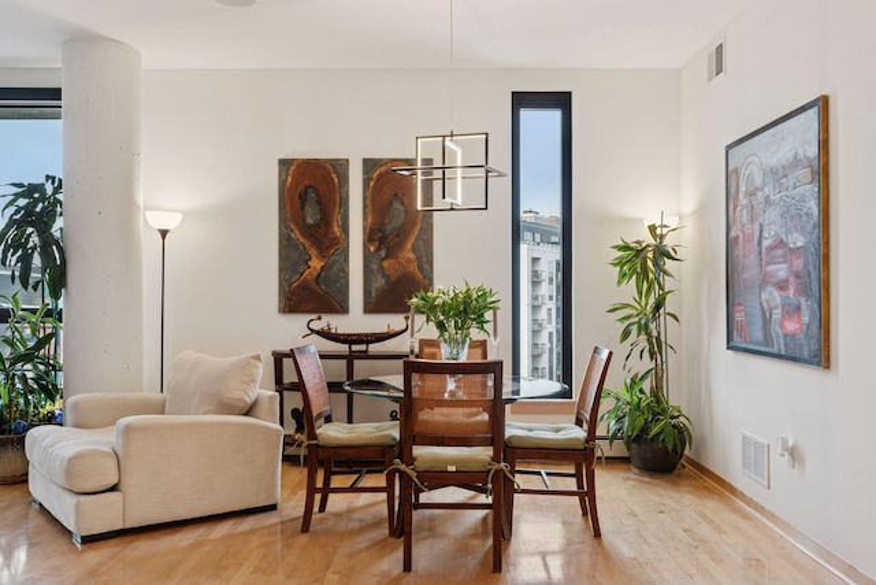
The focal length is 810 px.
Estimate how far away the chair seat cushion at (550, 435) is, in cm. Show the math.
Edge pixels: (504, 434), (586, 437)
Physical span ≈ 39.7 cm
Span in the image = sqrt((586 - 504)^2 + (437 - 434)^2) = 82 px
Distance = focal length * physical span / span in the image = 810 * 39.7 / 82 = 392.2 cm
